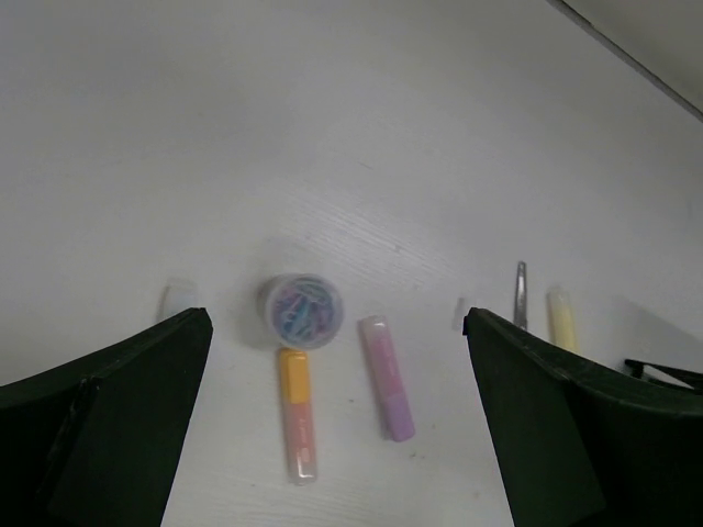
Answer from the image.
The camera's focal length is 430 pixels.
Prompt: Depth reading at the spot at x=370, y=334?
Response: 39.1 cm

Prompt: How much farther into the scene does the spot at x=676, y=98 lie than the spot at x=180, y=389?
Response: 42.7 cm

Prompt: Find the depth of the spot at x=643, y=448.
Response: 6.0 cm

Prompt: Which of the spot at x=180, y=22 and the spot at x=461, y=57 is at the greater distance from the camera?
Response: The spot at x=461, y=57

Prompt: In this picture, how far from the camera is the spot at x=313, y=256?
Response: 37.9 cm

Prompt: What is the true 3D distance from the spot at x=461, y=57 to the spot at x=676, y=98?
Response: 32.9 cm

